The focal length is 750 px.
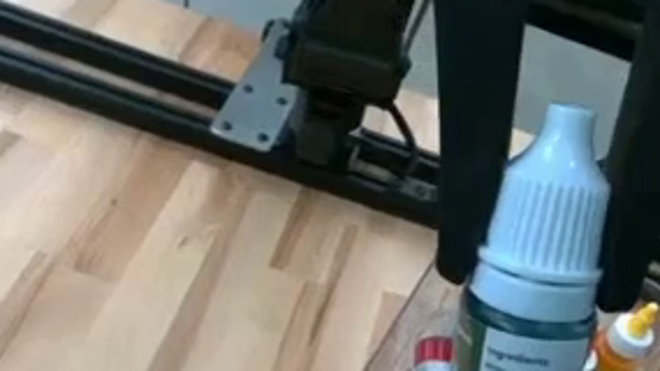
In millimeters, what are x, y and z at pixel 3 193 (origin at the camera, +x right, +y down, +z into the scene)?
(-223, 8, 563)

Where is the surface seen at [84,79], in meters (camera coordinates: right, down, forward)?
(-0.189, -0.080, 0.643)

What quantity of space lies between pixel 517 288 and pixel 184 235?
499 mm

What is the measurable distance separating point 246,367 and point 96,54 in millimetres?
319

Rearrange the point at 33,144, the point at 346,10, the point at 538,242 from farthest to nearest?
1. the point at 33,144
2. the point at 346,10
3. the point at 538,242

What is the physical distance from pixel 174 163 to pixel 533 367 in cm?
55.3

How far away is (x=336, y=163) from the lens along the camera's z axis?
63.2 centimetres

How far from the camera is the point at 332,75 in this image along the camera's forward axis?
55.9cm

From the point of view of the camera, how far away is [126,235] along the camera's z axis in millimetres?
557

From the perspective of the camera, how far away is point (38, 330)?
0.488 meters

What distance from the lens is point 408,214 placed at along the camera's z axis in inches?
24.65

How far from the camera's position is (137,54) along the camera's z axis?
2.248 feet

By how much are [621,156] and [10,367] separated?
0.454 metres

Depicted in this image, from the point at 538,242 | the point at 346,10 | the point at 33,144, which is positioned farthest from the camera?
the point at 33,144

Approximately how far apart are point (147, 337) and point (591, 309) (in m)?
0.444

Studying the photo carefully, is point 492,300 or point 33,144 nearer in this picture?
point 492,300

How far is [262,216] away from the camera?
0.597 meters

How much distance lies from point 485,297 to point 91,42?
2.110 feet

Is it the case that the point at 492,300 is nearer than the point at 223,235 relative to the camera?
Yes

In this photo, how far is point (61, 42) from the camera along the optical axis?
0.678 m

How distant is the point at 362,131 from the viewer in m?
0.672

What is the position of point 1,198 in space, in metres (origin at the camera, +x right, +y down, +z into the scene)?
(-0.223, 0.011, 0.559)

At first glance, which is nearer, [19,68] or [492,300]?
[492,300]
